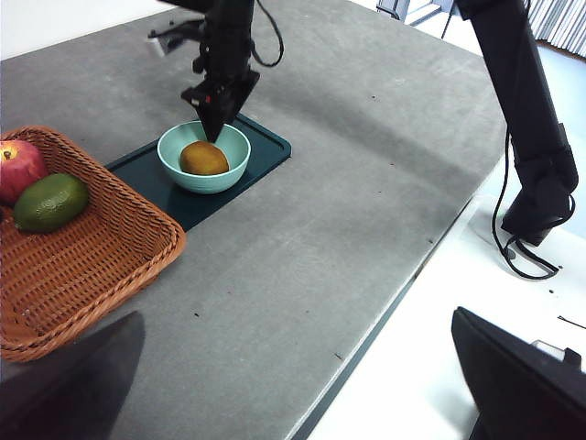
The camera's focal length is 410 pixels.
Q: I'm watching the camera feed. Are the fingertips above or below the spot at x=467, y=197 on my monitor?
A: below
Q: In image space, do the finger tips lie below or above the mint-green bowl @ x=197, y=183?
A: below
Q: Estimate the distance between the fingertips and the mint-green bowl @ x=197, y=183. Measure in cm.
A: 44.2 centimetres
